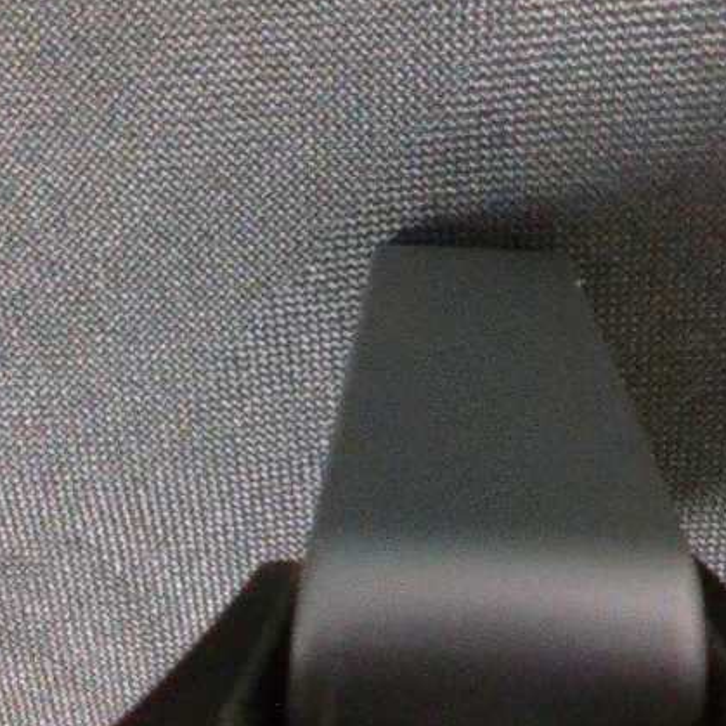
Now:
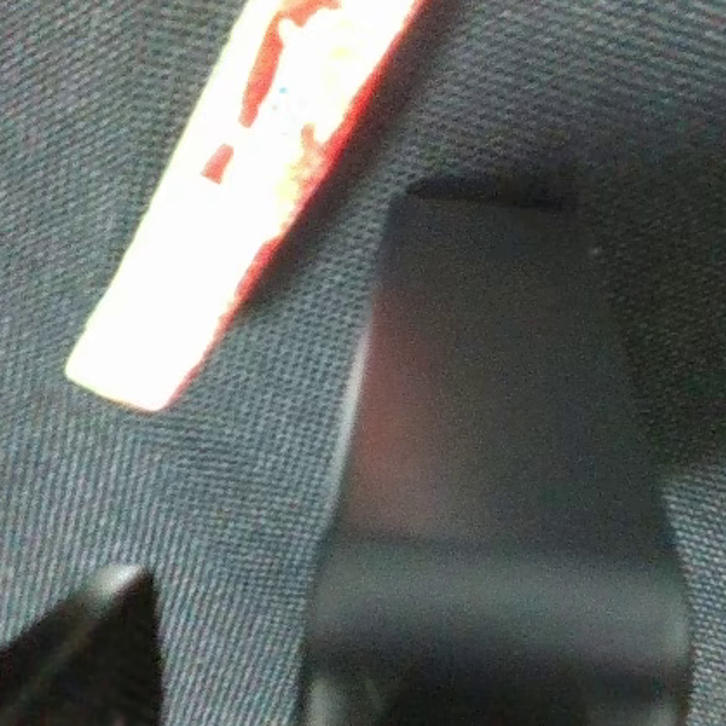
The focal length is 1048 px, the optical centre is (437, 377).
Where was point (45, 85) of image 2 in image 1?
out of view
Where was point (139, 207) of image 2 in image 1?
out of view
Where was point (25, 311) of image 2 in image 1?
out of view
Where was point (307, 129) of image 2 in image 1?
out of view
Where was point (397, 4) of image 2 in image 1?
out of view
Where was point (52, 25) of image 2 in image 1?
out of view
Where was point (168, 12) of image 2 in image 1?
out of view
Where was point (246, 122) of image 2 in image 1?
out of view
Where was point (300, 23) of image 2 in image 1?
out of view
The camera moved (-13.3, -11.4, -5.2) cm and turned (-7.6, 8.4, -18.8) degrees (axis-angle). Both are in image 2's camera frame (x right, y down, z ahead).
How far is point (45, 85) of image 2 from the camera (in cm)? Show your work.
In image 1: out of view, so can't triangulate
Depth by eye ≈ 16.6 cm
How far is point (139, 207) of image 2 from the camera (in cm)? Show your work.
In image 1: out of view, so can't triangulate
Depth by eye ≈ 17.6 cm
